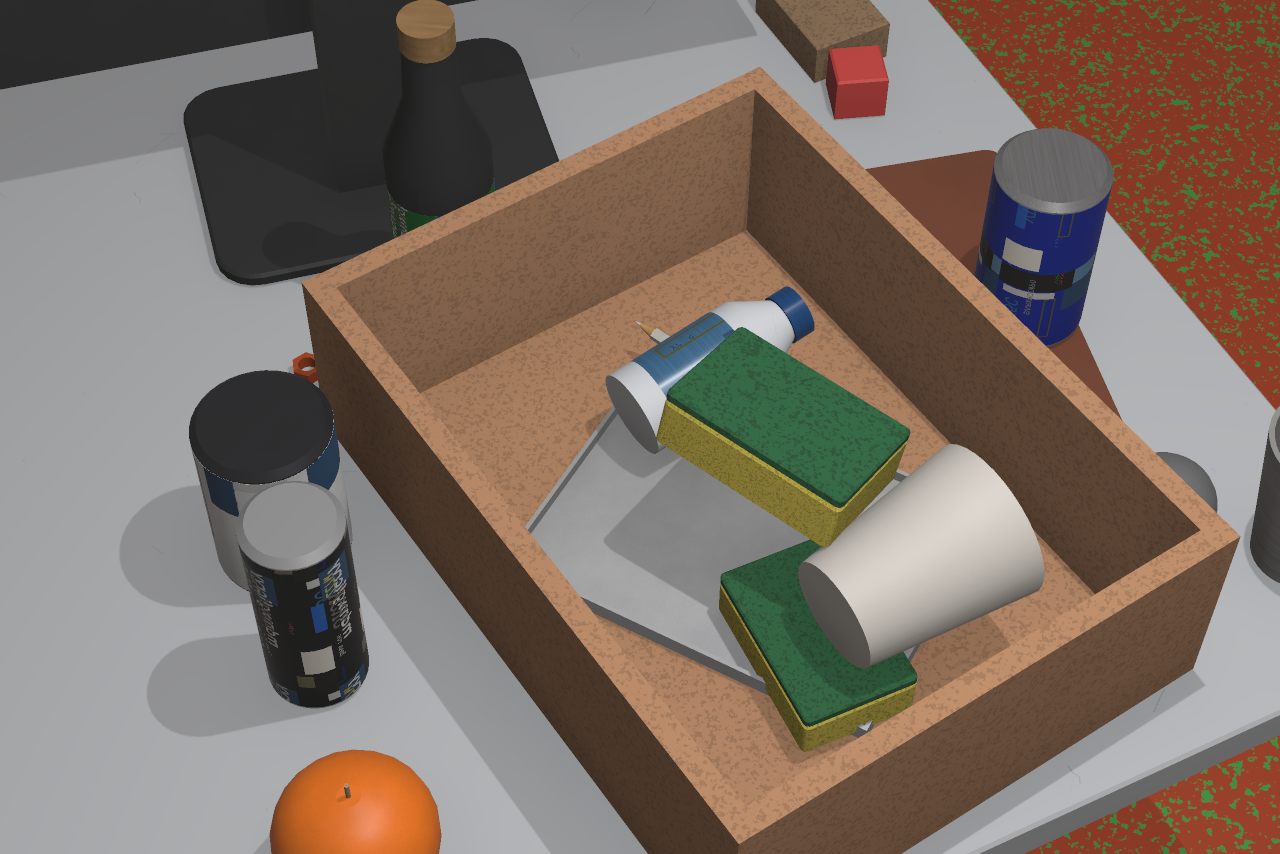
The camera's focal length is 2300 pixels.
Q1. Depth comparison between the surface at (1130, 325) and the sponge at (805, 654): which is farther?
A) the sponge at (805, 654)
B) the surface at (1130, 325)
A1. B

Q2. From the camera, how far is the nut at (304, 363)?
A) 2.8 meters
B) 1.3 meters
A2. B

Q3. Can you estimate how far the cup at (923, 560) is from the sponge at (805, 654) (metres)? Roughly is fine.
A3. 0.1 meters

Q4. Distance, the nut at (304, 363) to the can at (1044, 228)?
A) 0.4 meters
B) 0.7 meters
A4. A

